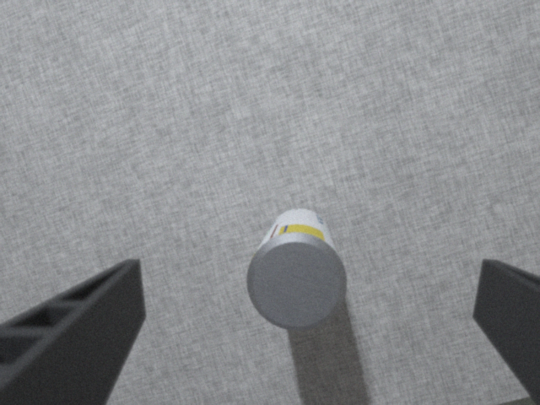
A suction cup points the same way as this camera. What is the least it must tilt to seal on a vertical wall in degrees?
83 degrees
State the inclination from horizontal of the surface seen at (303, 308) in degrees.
0 degrees
